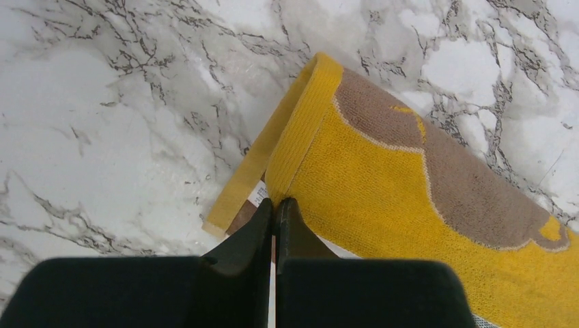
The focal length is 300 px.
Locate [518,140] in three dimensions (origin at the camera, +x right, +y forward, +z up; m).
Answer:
(0.162, 0.210, 0.020)

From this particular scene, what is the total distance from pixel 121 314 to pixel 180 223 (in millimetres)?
180

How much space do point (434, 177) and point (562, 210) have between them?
127 mm

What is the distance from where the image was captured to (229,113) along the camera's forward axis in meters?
0.187

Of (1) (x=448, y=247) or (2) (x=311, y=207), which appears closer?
(2) (x=311, y=207)

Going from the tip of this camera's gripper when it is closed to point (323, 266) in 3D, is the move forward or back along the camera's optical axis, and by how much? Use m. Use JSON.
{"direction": "back", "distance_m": 0.116}

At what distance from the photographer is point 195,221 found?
0.653 feet

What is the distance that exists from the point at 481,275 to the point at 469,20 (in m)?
0.167

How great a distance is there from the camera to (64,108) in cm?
17.6

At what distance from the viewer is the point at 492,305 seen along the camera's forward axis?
7.78 inches

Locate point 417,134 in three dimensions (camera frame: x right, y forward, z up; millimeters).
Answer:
(78, 185, 21)

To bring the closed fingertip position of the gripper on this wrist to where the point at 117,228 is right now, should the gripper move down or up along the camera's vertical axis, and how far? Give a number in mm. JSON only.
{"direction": "down", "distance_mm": 22}

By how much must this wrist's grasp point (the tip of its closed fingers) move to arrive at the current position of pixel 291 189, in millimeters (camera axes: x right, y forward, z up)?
(7, 10, 7)

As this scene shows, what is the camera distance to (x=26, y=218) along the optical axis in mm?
188

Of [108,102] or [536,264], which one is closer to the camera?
[108,102]

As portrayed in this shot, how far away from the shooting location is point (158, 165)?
0.189 m

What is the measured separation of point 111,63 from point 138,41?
21mm

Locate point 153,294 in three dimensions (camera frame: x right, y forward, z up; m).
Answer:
(-0.015, 0.031, -0.013)

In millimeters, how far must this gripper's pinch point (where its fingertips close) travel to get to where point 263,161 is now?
44

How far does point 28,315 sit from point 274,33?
0.588 ft

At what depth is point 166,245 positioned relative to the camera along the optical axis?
0.200 metres

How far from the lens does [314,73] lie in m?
0.163

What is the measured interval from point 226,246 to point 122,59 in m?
0.148

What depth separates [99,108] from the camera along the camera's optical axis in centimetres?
17.8

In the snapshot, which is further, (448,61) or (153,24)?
(448,61)
